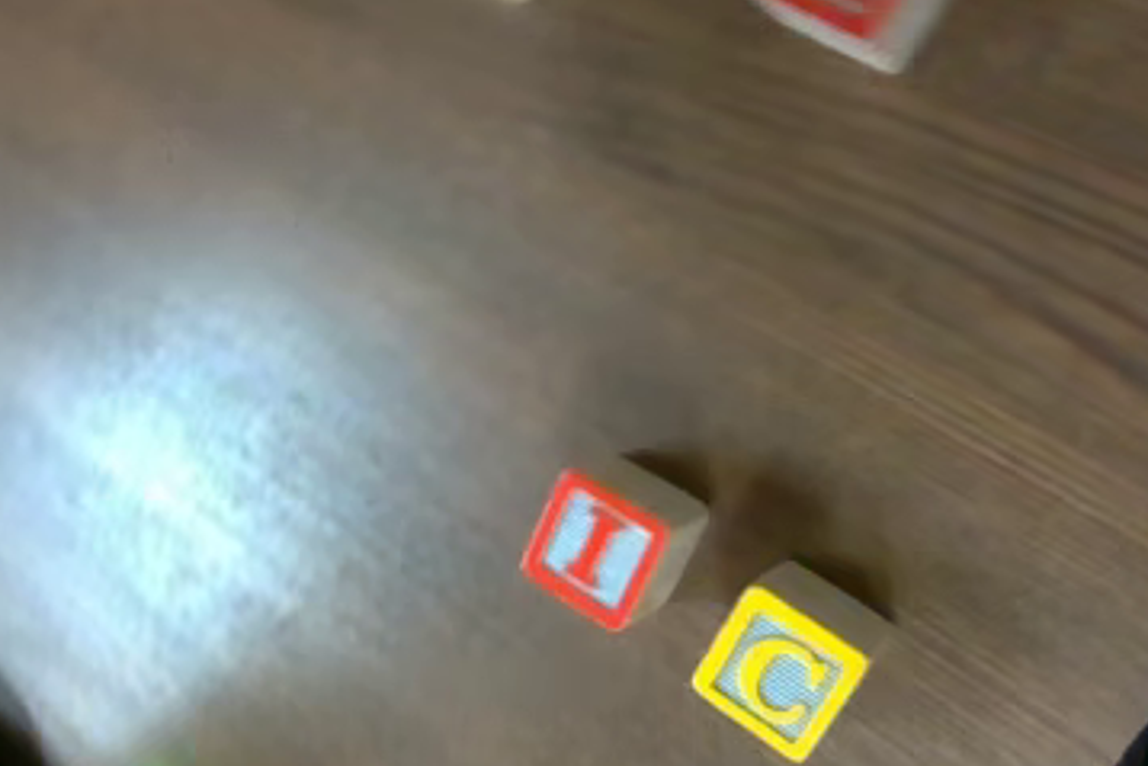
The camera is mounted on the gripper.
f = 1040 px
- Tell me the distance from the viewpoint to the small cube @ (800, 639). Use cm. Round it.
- 22 cm.
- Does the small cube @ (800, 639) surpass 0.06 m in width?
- No.
